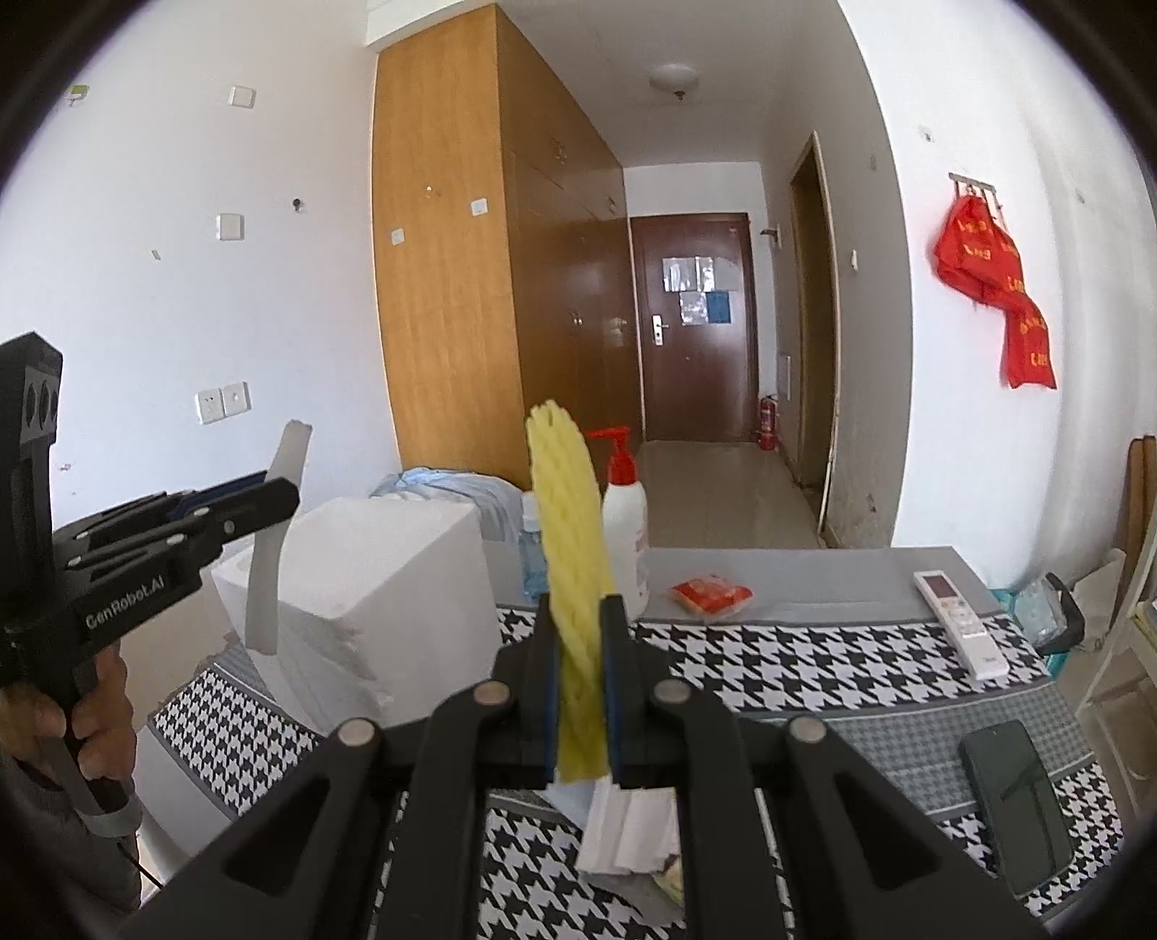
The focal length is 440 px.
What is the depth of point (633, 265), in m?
3.483
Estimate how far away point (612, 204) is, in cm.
276.2
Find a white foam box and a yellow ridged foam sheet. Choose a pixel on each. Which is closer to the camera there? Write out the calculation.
White foam box: at (387, 621), depth ≈ 25.4 cm
Yellow ridged foam sheet: at (564, 481), depth ≈ 11.3 cm
Compare the depths: 11.3 < 25.4
Answer: yellow ridged foam sheet
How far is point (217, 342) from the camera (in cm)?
87.5
